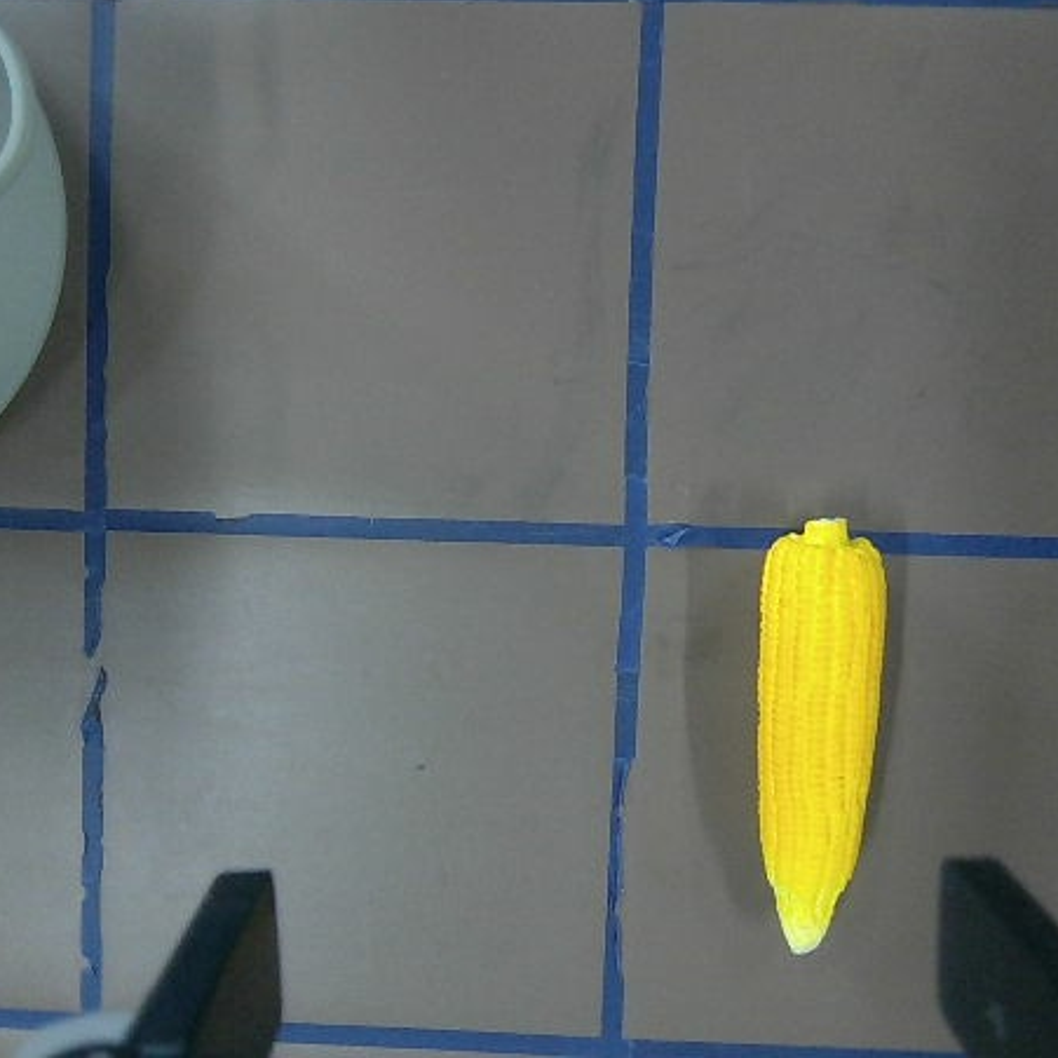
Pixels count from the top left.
The corn seen at 822,578, length end to end? 186 mm.
Grasp planning: width of the corn seen at 822,578? 47 mm.
Work out how far the corn seen at 822,578 is from the camera's viewpoint. 442 mm.
